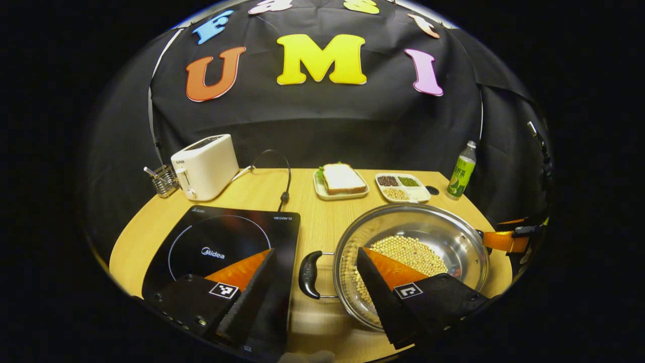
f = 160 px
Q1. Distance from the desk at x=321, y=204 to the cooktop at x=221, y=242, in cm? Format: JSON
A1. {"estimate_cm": 23.9}

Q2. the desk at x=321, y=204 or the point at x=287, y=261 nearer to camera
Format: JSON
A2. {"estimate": "point at x=287, y=261"}

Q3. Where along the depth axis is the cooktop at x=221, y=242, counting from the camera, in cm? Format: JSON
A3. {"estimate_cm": 20.6}

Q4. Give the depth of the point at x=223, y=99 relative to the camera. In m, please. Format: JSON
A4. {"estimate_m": 0.462}

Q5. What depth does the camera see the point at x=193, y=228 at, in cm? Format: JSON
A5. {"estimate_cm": 22.2}

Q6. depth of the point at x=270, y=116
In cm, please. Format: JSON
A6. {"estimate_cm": 52.4}

